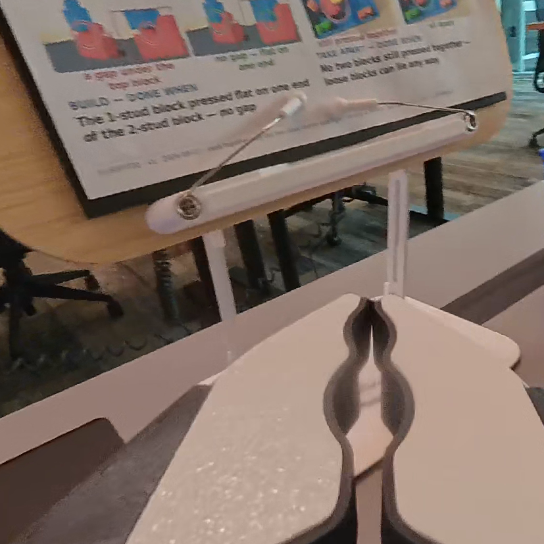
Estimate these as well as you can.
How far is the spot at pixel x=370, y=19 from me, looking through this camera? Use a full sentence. The camera sees the spot at pixel x=370, y=19 at a depth of 32.7 centimeters.
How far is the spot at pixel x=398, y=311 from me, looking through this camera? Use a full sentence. The camera sees the spot at pixel x=398, y=311 at a depth of 11.4 centimeters.
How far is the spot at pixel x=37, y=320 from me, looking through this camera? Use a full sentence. The camera sees the spot at pixel x=37, y=320 at a depth of 245.2 centimeters.
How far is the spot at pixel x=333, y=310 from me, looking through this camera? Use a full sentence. The camera sees the spot at pixel x=333, y=310 at a depth of 11.6 centimeters.
